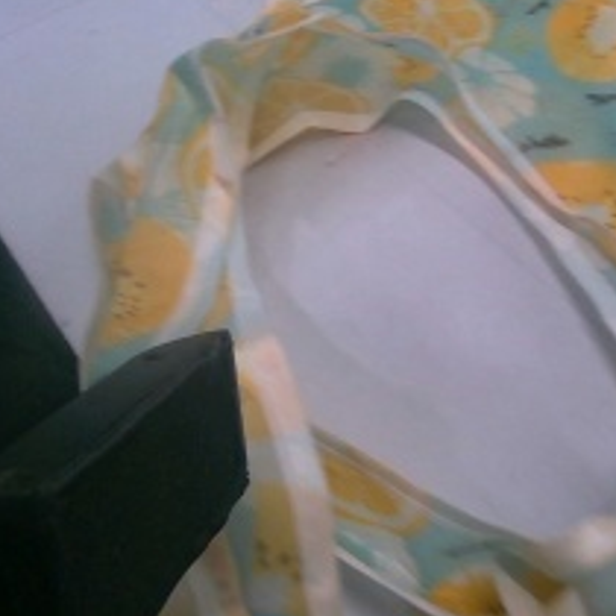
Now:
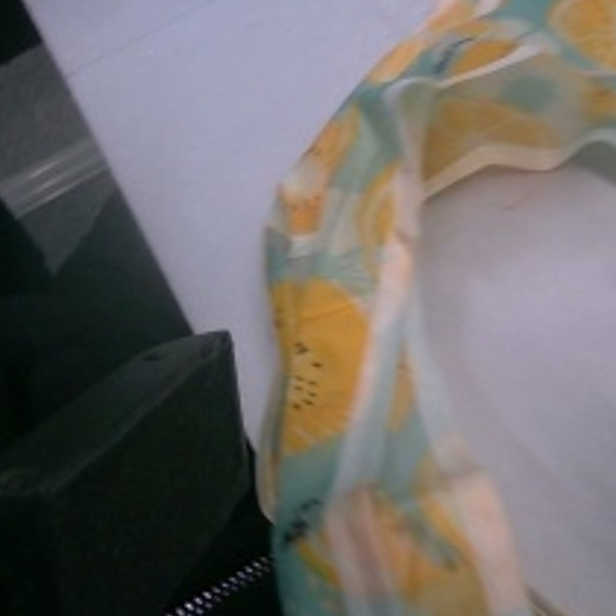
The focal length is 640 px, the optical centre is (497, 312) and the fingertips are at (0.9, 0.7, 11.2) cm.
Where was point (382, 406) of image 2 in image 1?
[199, 314]
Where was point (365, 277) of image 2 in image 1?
[187, 215]
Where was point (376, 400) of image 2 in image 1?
[195, 310]
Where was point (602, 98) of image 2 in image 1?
[409, 69]
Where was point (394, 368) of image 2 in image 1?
[215, 287]
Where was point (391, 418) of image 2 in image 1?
[207, 322]
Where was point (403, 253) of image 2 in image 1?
[224, 197]
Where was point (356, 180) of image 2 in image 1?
[175, 133]
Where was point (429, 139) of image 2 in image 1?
[257, 112]
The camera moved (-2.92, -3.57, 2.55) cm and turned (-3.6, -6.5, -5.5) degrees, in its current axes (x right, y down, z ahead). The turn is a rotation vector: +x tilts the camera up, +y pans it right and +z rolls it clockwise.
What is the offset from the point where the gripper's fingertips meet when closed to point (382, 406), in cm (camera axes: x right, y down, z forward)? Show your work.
In image 1: (199, 314)
Lens distortion: small
With the camera's turn undone = (199, 314) rotated by (3.6, 6.5, 5.5) degrees = (285, 251)
Parallax in y = 251 − 406 = -155 px
Pixels from centre = 251 − 312 = -61 px
Depth = (focal length × move down − pixels from centre × move ahead) ÷ parallax = (640 × (-3.57) − (-61) × 2.55) ÷ (-155) = (-2284.8 − (-155.55)) ÷ (-155) = -2129.25 ÷ (-155) = 13.7 cm
Right of the camera = (x − centre x) × depth ÷ focal length = (382 − 497) × 13.7 ÷ 640 = -2.5 cm
Down from the camera = (y − centre y) × depth ÷ focal length = (406 − 312) × 13.7 ÷ 640 = 2.0 cm
From the fingertips = (right, down, depth) − fingertips = (-2.5, 2.0, 13.7) − (0.9, 0.7, 11.2) = (-3.4, 1.3, 2.5) cm
Would the fingertips close on that exact spot? no
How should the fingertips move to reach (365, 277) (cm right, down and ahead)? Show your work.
In image 1: (187, 215)
Lens distortion: small
With the camera's turn undone = (187, 215) rotated by (3.6, 6.5, 5.5) degrees = (281, 154)
Parallax in y = 154 − 277 = -123 px
Pixels from centre = 154 − 312 = -158 px
Depth = (focal length × move down − pixels from centre × move ahead) ÷ parallax = (640 × (-3.57) − (-158) × 2.55) ÷ (-123) = (-2284.8 − (-402.9)) ÷ (-123) = -1881.9 ÷ (-123) = 15.3 cm
Right of the camera = (x − centre x) × depth ÷ focal length = (365 − 497) × 15.3 ÷ 640 = -3.2 cm
Down from the camera = (y − centre y) × depth ÷ focal length = (277 − 312) × 15.3 ÷ 640 = -0.8 cm
From the fingertips = (right, down, depth) − fingertips = (-3.2, -0.8, 15.3) − (0.9, 0.7, 11.2) = (-4.1, -1.5, 4.1) cm
Would the fingertips close on that exact spot? no
